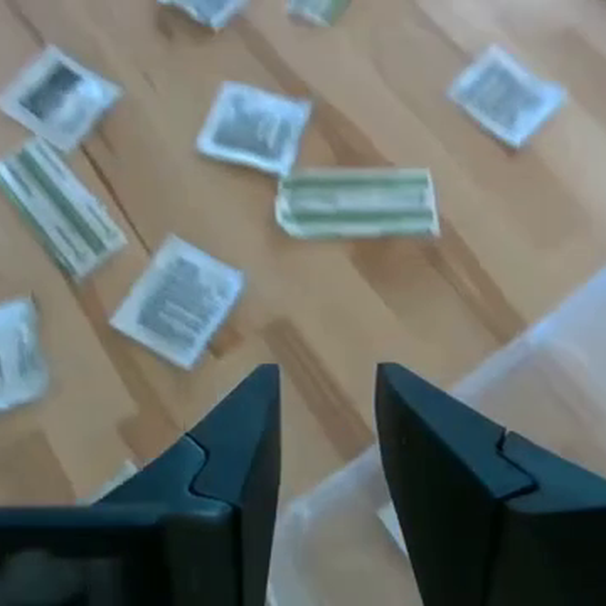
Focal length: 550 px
What is the 3D position of the square white packet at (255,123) relative to the camera, given as x, y, z in m with axes x right, y up, z backward? (-0.020, 0.101, -0.319)
